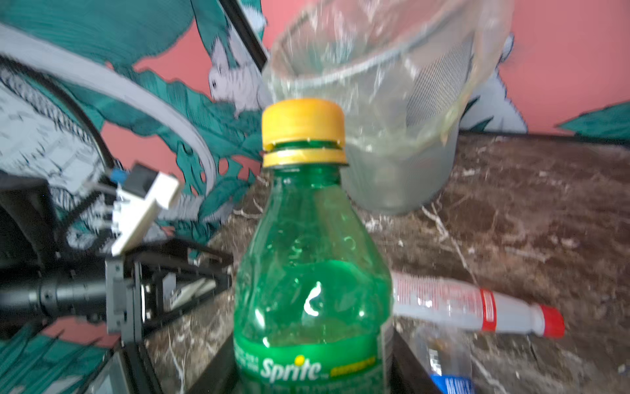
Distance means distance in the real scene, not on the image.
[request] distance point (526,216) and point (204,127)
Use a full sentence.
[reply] The actual distance between point (526,216) and point (204,127) is close to 69.0 cm.
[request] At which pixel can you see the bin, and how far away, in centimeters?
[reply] (392,102), 21.4 cm
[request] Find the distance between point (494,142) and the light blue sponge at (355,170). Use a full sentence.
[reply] I can't spot any light blue sponge.
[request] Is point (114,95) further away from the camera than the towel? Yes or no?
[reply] I don't see the towel anywhere in the frame.
